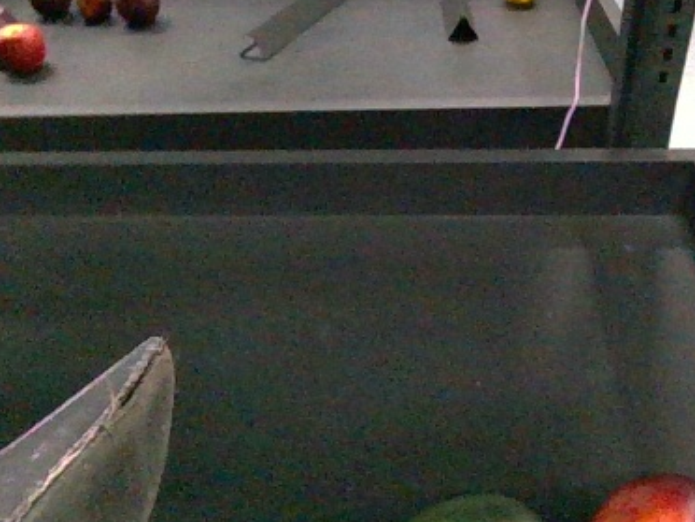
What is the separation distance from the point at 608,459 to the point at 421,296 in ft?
0.772

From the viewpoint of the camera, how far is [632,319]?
66.3 centimetres

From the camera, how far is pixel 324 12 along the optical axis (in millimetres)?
1308

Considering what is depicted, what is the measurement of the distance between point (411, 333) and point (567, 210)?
249 mm

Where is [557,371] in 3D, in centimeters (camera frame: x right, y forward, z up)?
(17.7, 62.1, -9.3)

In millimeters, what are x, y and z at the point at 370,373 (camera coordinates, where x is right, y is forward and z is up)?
(21, 636, -94)

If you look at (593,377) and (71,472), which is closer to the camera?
(71,472)

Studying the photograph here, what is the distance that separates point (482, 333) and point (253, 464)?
228 millimetres

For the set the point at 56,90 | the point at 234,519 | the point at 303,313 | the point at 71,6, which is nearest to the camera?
the point at 234,519

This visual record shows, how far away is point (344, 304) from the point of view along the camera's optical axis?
70.8cm

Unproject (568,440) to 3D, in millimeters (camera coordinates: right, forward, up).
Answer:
(167, 559, -135)

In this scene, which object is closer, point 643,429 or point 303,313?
point 643,429

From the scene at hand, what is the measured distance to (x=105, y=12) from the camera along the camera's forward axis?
1.331 metres

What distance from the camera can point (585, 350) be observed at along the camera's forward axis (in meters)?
0.636

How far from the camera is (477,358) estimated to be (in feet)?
2.102

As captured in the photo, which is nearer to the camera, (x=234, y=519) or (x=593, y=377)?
(x=234, y=519)

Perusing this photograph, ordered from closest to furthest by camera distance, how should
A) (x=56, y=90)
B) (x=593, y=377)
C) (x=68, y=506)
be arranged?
(x=68, y=506)
(x=593, y=377)
(x=56, y=90)

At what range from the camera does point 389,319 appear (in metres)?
0.687

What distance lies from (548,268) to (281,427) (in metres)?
0.306

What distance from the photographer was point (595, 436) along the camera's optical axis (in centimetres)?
56.1

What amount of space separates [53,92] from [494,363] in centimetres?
80.2

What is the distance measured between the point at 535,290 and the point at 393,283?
137 mm

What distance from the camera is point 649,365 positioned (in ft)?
2.022
